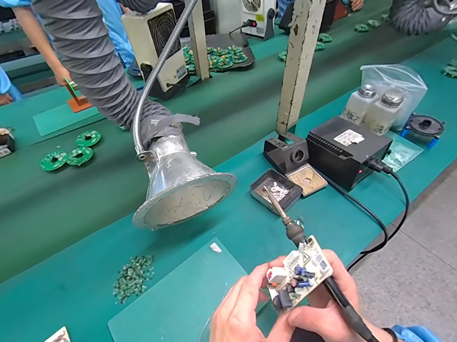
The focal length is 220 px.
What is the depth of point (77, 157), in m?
0.603
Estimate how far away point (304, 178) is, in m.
0.512
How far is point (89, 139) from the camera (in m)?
0.647
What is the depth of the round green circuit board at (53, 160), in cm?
59.7
